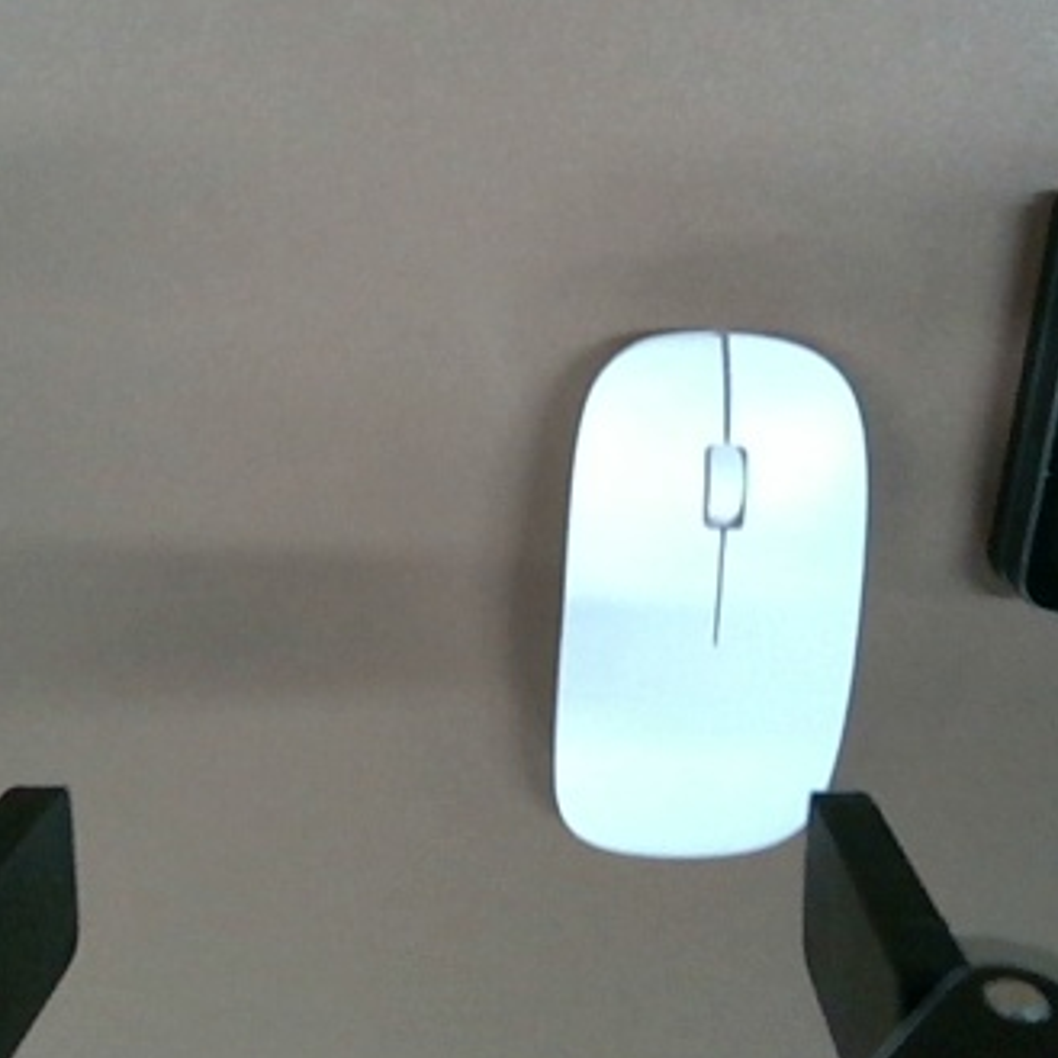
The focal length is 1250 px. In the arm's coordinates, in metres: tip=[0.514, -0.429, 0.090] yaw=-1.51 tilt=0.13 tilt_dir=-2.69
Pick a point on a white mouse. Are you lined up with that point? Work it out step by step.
White mouse: at (718, 458)
Spot straight below the gripper: (444, 595)
Gap right in the picture ≈ 0.052 m
Gap up in the picture ≈ 0.034 m
Picture right, in the arm's axes = (cos(yaw), sin(yaw)) = (cos(-1.51), sin(-1.51)) = (0.061, -0.998)
Picture up, in the arm's axes = (-sin(yaw), cos(yaw)) = (0.998, 0.061)
Move = gap right × picture right + gap up × picture up = 0.052 × (0.061, -0.998) + 0.034 × (0.998, 0.061) = (0.037, -0.050) m
Target = tip + move = (0.514, -0.429) + (0.037, -0.050) = (0.551, -0.479) m
Length of the move = √(0.037² + (-0.050)²) = 0.062 m
Lined up (within 0.02 m)? 0.062 ≥ 0.02, so no
